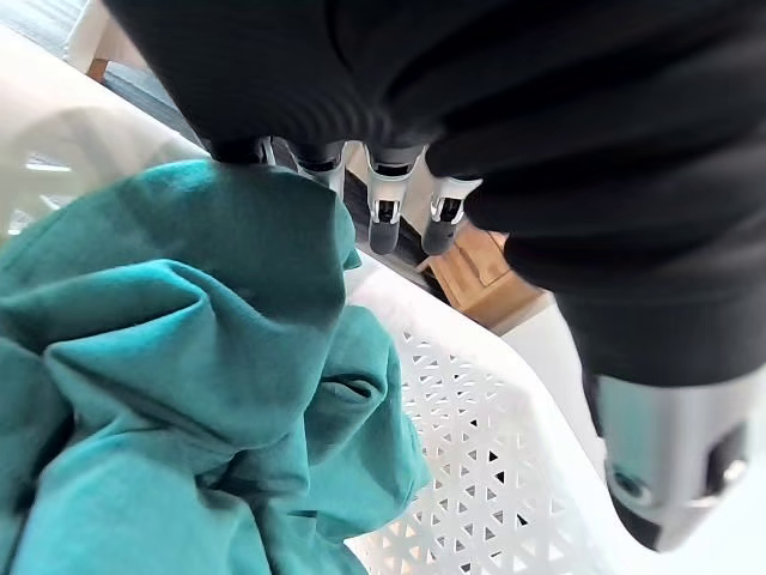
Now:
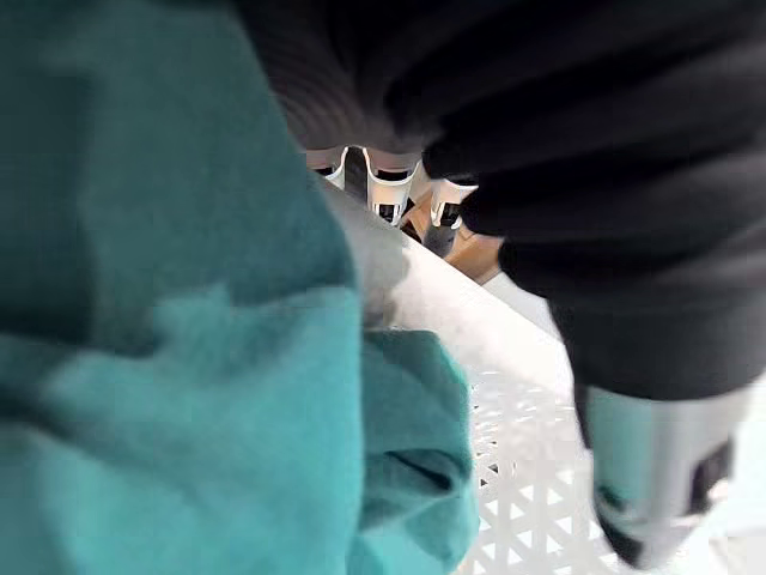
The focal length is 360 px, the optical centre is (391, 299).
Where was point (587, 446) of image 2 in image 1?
on the gripper
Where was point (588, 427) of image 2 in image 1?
on the gripper
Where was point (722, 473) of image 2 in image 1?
on the gripper
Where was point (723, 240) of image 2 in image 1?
on the gripper
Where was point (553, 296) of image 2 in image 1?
on the gripper
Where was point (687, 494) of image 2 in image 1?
on the gripper
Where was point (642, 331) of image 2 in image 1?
on the gripper
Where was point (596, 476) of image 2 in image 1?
on the gripper
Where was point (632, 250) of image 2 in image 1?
on the gripper
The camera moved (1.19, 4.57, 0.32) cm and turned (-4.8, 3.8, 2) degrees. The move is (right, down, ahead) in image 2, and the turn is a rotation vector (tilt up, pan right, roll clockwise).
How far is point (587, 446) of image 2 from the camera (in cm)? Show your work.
Same point in image 1: it moves with the camera, so can't triangulate
Estimated depth ≈ 9.2 cm
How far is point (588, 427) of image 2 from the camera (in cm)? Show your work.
Same point in image 1: it moves with the camera, so can't triangulate
Estimated depth ≈ 8.8 cm
